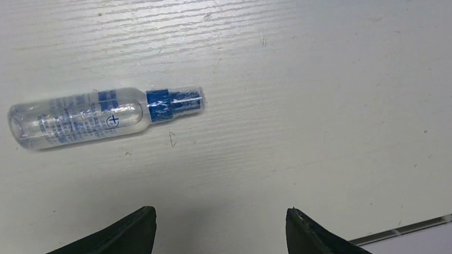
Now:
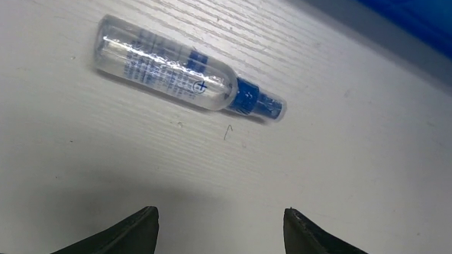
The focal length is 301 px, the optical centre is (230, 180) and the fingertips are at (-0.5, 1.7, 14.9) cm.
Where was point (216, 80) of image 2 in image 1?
[125, 106]
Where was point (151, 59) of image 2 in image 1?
[60, 122]
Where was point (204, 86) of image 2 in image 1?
[115, 119]
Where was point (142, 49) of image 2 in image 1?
[50, 118]
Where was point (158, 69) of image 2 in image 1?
[71, 127]
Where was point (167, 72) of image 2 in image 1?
[80, 125]
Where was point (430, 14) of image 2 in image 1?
out of view
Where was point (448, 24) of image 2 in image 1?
out of view
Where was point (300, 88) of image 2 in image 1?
[214, 64]
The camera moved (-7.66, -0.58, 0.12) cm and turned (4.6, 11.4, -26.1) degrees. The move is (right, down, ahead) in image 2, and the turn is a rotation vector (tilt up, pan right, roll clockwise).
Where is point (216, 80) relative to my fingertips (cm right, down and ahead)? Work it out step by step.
Same point in image 1: (125, 106)
Lens distortion: small
Corrected for the turn = (125, 106) rotated by (-4.6, -11.4, 26.1) degrees = (100, 71)
Parallax in x = 100 - 216 = -116 px
Pixels from centre = 100 - 230 = -130 px
Depth = (focal length · move right - pixels from centre · move ahead) / parallax = (301 · (-7.66) - (-130) · 0.12) / (-116) = (-2305.66 - (-15.6)) / (-116) = -2290.06 / (-116) = 19.7 cm
Right of the camera = (x - centre x) · depth / focal length = (216 - 230) · 19.7 / 301 = -0.9 cm
Down from the camera = (y - centre y) · depth / focal length = (80 - 180) · 19.7 / 301 = -6.5 cm
From the fingertips = (right, down, depth) - fingertips = (-0.9, -6.5, 19.7) - (-0.5, 1.7, 14.9) = (-0.4, -8.2, 4.8) cm
Between the fingers? no
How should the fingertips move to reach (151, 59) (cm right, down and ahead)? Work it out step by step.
Same point in image 1: (60, 122)
Lens distortion: small
Corrected for the turn = (60, 122) rotated by (-4.6, -11.4, 26.1) degrees = (23, 50)
Parallax in x = 23 - 151 = -128 px
Pixels from centre = 23 - 230 = -207 px
Depth = (focal length · move right - pixels from centre · move ahead) / parallax = (301 · (-7.66) - (-207) · 0.12) / (-128) = (-2305.66 - (-24.84)) / (-128) = -2280.82 / (-128) = 17.8 cm
Right of the camera = (x - centre x) · depth / focal length = (151 - 230) · 17.8 / 301 = -4.7 cm
Down from the camera = (y - centre y) · depth / focal length = (59 - 180) · 17.8 / 301 = -7.2 cm
From the fingertips = (right, down, depth) - fingertips = (-4.7, -7.2, 17.8) - (-0.5, 1.7, 14.9) = (-4.2, -8.9, 2.9) cm
Between the fingers? no
